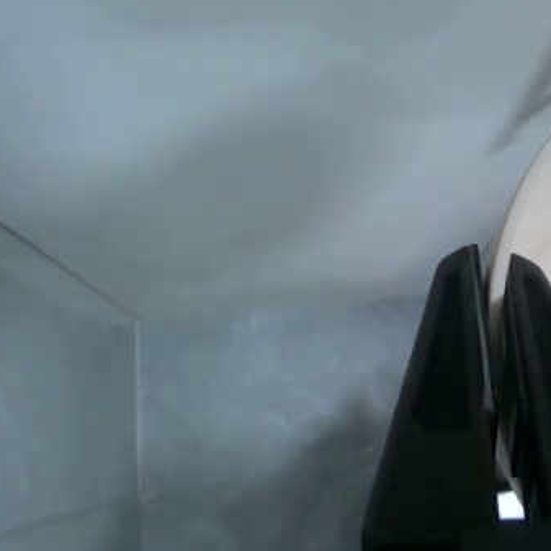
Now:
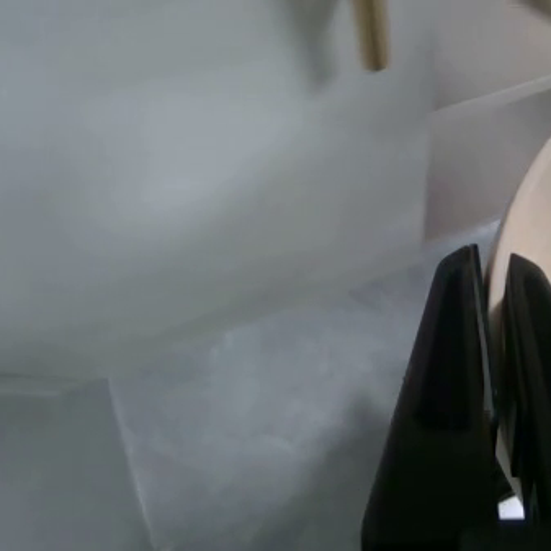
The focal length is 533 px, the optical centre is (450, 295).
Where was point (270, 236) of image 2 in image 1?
[374, 240]
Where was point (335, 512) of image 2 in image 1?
[312, 493]
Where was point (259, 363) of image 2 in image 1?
[275, 345]
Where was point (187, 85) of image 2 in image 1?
[433, 136]
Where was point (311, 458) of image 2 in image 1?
[302, 439]
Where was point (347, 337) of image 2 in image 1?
[357, 340]
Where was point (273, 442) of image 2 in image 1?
[272, 418]
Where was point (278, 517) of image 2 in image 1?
[260, 487]
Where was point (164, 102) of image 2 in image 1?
[414, 141]
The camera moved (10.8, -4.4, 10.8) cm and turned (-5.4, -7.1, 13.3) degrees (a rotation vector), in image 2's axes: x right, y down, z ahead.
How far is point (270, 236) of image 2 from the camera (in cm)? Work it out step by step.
In image 1: (374, 240)
Lens distortion: small
Without the rotation = (374, 240) rotated by (5.4, 7.1, -13.3) degrees = (423, 201)
Disparity in x = 423 - 270 = 153 px
Pixels from centre = 423 - 450 = -27 px
Depth = (focal length * move right - pixels from centre * move ahead) / disparity = (533 * 10.8 - (-27) * 10.8) / 153 = (5756.4 - (-291.6)) / 153 = 6048 / 153 = 39.5 cm
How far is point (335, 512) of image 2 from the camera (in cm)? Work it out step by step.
In image 1: (312, 493)
Lens distortion: small
Without the rotation = (312, 493) rotated by (5.4, 7.1, -13.3) degrees = (424, 452)
Disparity in x = 424 - 335 = 89 px
Pixels from centre = 424 - 450 = -26 px
Depth = (focal length * move right - pixels from centre * move ahead) / disparity = (533 * 10.8 - (-26) * 10.8) / 89 = (5756.4 - (-280.8)) / 89 = 6037.2 / 89 = 67.8 cm
